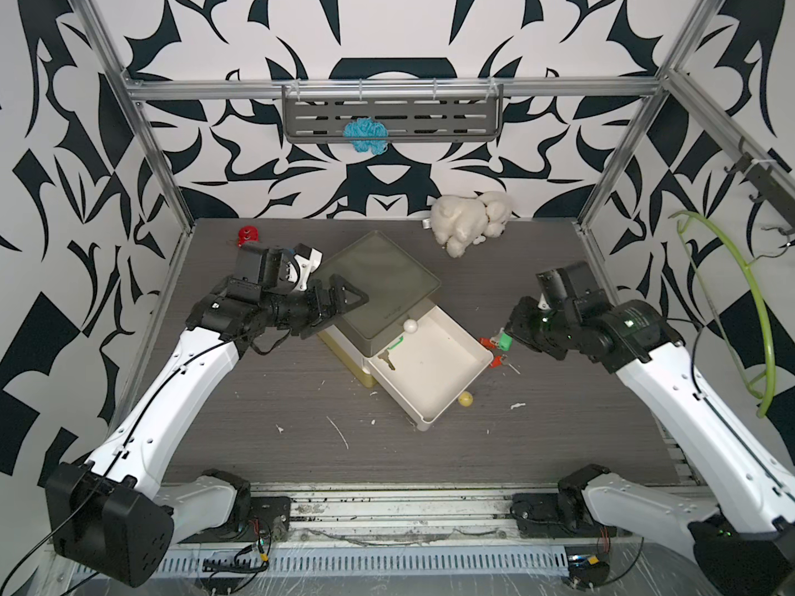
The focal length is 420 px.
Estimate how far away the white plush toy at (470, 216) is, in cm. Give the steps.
Edges: (434, 236), (507, 195)
True size ≈ 23.0 cm
Size in pixels = √((507 − 434)² + (236 − 195)²) = 84 px
Distance = focal length × true size / size in pixels = 420 × 23.0 / 84 = 115.0 cm
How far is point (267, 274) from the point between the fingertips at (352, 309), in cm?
19.3
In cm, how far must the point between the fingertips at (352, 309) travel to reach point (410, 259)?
19.7
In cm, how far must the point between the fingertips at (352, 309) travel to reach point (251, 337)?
22.4
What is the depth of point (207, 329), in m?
0.52
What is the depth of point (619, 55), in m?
0.91
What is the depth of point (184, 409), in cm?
45.4
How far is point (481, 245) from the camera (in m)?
1.17
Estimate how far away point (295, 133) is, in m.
0.96
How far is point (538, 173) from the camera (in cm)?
115.6
